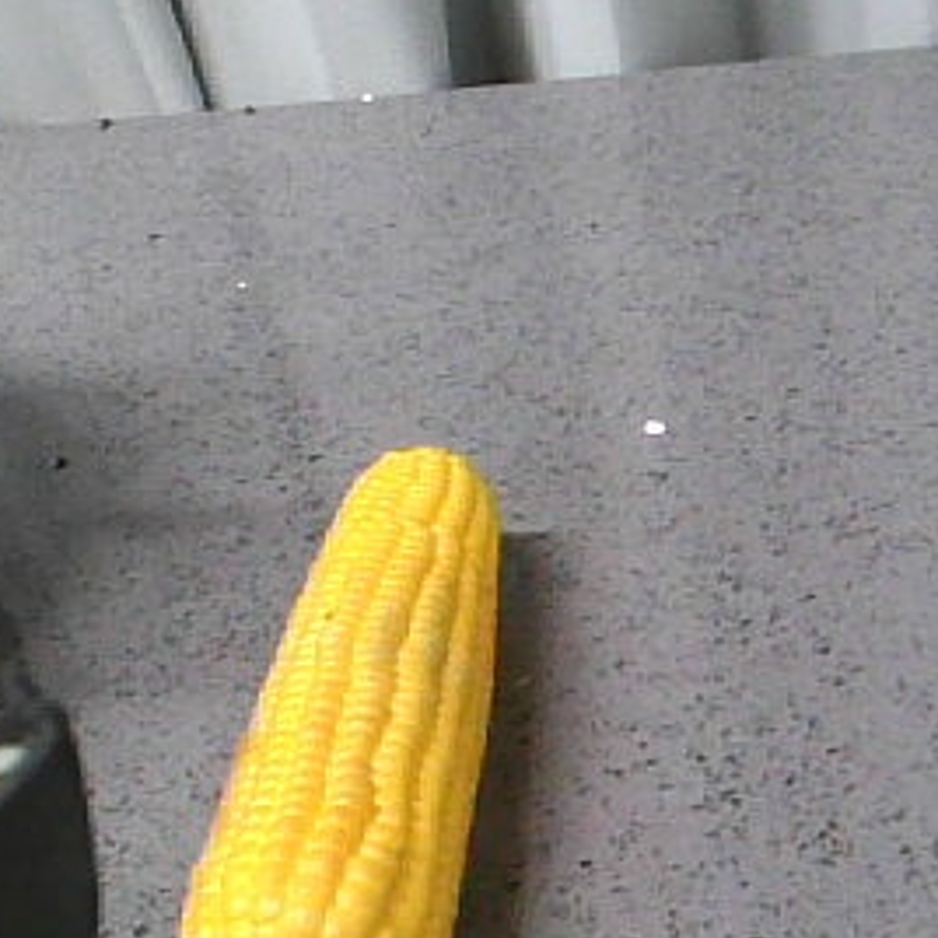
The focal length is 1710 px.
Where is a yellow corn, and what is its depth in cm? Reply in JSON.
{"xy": [320, 918], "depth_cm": 29.8}
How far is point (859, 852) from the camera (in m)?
0.35
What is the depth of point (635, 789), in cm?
37.2
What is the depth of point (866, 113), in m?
0.63
